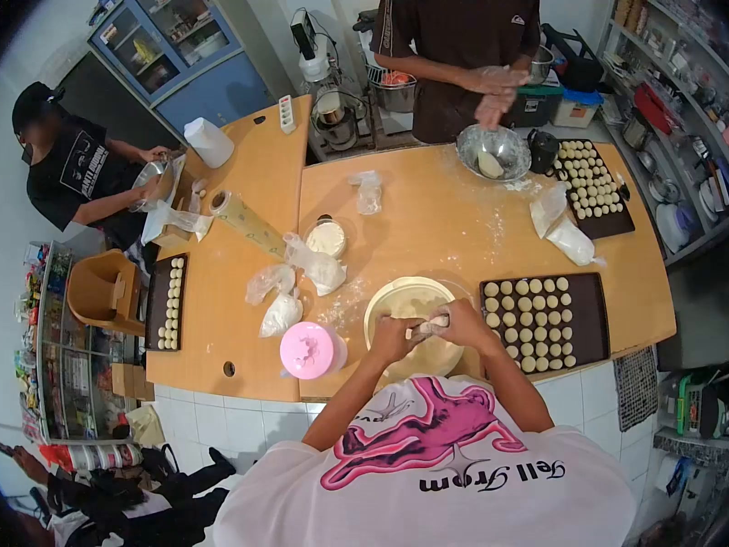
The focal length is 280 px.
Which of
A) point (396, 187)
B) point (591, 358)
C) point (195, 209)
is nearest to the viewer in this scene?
point (591, 358)

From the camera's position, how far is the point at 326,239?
2.459 ft

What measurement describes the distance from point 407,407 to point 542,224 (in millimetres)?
601

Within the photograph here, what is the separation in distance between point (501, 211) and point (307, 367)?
631 millimetres

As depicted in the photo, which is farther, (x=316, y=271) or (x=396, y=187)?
(x=396, y=187)

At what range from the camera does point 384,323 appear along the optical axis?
532 mm

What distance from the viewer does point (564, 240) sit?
599mm

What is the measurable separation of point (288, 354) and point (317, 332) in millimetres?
80

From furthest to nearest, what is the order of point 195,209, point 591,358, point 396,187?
point 195,209 > point 396,187 > point 591,358

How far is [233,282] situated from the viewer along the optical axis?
33.41 inches

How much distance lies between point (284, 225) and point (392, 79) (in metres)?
1.07

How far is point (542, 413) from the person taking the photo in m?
0.33

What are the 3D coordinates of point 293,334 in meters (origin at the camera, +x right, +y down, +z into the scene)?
(-0.147, 0.126, 0.556)

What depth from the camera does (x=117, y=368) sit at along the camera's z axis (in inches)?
56.30

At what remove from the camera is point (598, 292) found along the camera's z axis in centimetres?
54.9

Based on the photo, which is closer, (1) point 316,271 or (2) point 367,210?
(1) point 316,271

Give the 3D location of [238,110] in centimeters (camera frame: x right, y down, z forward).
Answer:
(-83.5, -106.6, 148.1)

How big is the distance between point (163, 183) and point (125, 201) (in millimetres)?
253

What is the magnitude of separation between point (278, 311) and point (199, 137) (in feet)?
2.60

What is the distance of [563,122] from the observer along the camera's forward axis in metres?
1.44

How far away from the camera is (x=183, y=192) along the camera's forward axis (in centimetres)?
99.9

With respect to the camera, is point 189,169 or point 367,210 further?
point 189,169

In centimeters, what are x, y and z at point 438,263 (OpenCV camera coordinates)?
(18.7, -2.6, 69.4)
